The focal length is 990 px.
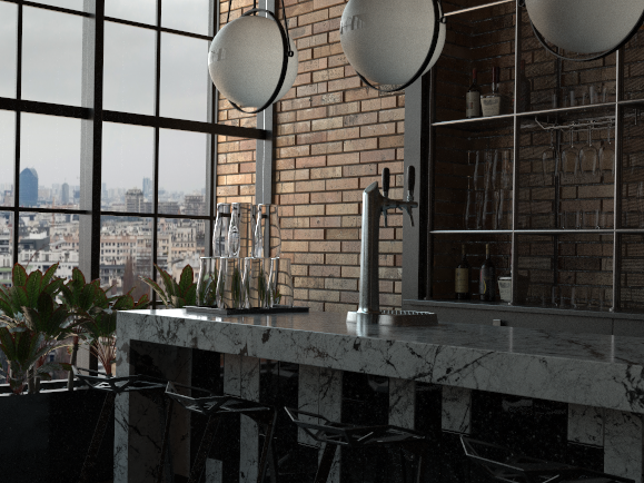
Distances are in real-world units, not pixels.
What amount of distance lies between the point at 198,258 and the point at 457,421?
3357 millimetres

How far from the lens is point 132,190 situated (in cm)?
559

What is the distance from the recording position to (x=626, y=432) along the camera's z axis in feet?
7.70

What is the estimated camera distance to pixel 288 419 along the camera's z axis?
330cm

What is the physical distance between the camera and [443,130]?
5.36 meters

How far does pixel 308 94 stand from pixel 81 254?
1.65 m

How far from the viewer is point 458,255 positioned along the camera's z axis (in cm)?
547

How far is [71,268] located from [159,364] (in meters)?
1.77

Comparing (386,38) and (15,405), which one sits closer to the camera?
(386,38)

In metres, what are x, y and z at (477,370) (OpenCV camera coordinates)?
(0.38, 0.32, 2.43)

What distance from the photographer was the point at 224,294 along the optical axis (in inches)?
145

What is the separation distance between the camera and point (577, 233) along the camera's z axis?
4.54 meters

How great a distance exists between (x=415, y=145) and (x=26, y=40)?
2110 mm

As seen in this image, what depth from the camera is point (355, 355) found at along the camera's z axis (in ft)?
9.06

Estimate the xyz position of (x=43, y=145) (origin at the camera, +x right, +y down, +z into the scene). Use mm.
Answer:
(-1469, -508, 5235)

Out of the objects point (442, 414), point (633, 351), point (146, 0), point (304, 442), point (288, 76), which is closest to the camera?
point (633, 351)

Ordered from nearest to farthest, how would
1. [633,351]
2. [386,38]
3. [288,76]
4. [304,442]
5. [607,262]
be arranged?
[633,351], [386,38], [304,442], [288,76], [607,262]

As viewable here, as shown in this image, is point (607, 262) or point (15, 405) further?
point (607, 262)

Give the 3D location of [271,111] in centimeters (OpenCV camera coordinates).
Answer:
(-31, -81, 615)

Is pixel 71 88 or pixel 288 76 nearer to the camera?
pixel 288 76

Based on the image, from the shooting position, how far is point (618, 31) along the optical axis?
253cm

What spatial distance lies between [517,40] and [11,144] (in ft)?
8.60

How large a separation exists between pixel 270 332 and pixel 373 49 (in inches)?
36.5
